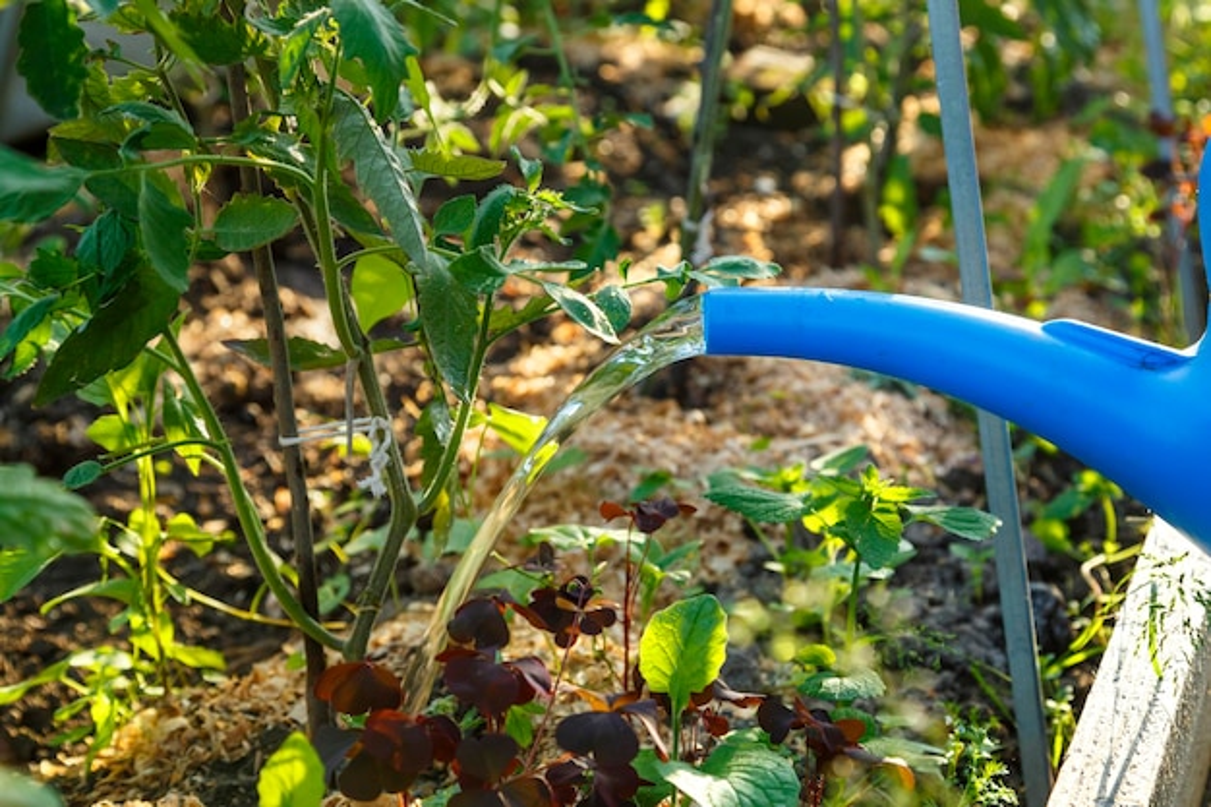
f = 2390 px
Is the camera more than 300 cm away from the stream of water?
[A] No [B] Yes
A
Distance of the blue watering can from the lens?
[A] 97.3 cm [B] 152.2 cm
A
distance from camera to the green leaf at pixel (380,175)?
[A] 95.8 cm [B] 136.9 cm [C] 67.0 cm [D] 195.6 cm
A
Is it more than 200 cm from the camera to the thin green stem at pixel (250,508)?
[A] Yes [B] No
B
What's the depth to the point at (689,645)?
[A] 100.8 cm [B] 406.0 cm [C] 815.0 cm [D] 202.3 cm
A
Depth of the point at (1088,403) from the viewer?
[A] 96.5 cm [B] 382.7 cm [C] 192.2 cm
A
What's the range from the camera to the point at (939,593)?
[A] 240.4 cm [B] 438.5 cm [C] 131.8 cm
C
